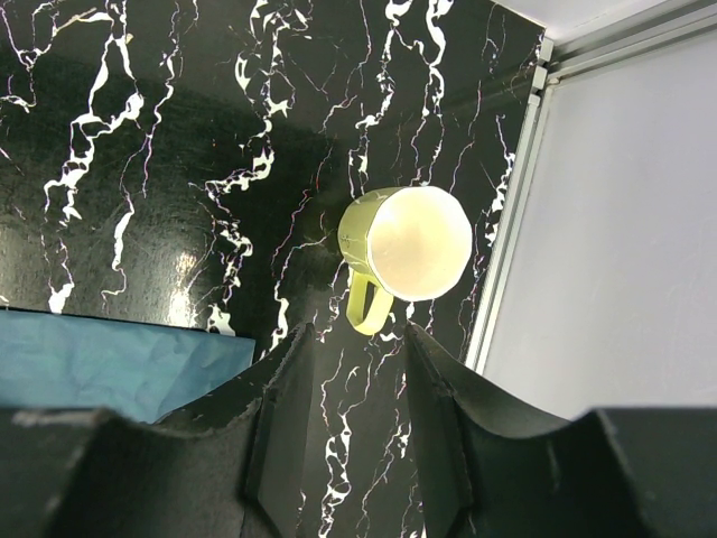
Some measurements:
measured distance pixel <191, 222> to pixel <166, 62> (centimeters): 12.6
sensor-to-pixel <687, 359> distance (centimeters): 32.7
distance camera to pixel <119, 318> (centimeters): 36.1
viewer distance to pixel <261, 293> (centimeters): 39.6
